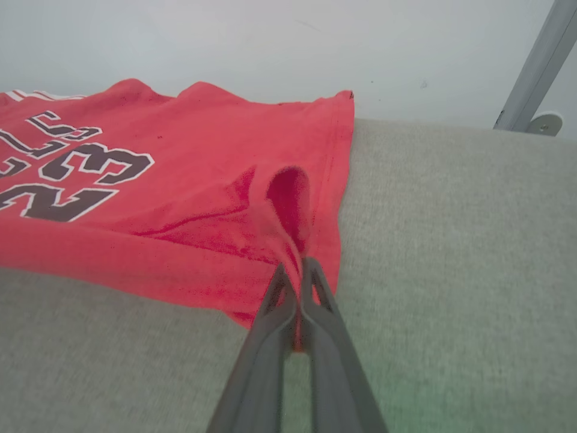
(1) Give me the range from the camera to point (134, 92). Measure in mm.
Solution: 315
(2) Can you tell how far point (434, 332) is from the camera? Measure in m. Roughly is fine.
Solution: 0.14
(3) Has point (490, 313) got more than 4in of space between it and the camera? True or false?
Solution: True.
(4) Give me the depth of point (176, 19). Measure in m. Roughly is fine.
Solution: 0.40
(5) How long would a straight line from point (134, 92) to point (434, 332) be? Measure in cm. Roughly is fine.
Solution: 35
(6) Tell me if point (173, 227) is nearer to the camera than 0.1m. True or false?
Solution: False.
